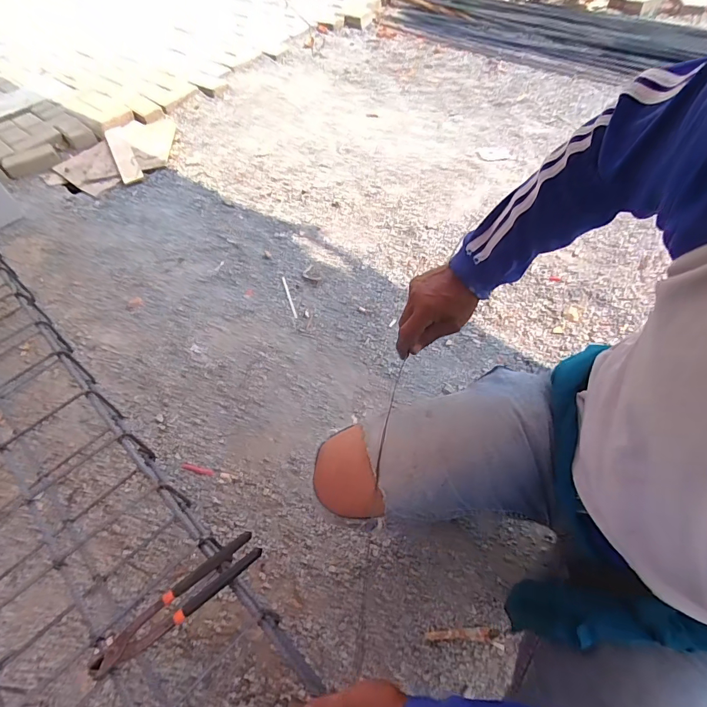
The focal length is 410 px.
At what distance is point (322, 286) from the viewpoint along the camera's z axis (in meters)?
1.214

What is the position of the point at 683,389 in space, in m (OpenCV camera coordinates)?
(0.189, 0.020, 0.234)

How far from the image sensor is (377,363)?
3.400ft

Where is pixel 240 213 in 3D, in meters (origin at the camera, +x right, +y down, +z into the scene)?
(-0.402, -0.499, 1.459)

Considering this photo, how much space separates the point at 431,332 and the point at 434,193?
1.120m

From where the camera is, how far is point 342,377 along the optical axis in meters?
1.024

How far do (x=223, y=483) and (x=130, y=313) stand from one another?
2.145 ft

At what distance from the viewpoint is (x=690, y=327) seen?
220 millimetres

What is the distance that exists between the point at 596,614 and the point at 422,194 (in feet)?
4.395

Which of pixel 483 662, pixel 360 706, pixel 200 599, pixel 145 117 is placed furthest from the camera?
pixel 145 117

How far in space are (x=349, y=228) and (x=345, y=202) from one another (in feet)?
0.480

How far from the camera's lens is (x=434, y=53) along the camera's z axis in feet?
7.156

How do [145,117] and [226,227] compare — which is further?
[145,117]

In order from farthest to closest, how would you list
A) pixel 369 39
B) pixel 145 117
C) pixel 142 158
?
pixel 369 39
pixel 145 117
pixel 142 158

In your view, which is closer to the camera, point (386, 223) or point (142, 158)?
point (386, 223)

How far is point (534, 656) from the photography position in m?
0.454

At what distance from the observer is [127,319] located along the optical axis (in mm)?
1215

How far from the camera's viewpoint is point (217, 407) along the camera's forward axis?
101.1 centimetres

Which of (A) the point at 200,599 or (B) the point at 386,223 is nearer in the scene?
(A) the point at 200,599

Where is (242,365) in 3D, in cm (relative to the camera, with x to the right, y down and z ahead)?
(-29.3, 3.2, 107.8)

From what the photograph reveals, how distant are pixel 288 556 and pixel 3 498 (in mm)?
678

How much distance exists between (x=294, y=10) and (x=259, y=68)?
56.0 centimetres

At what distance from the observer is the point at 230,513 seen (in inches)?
33.50
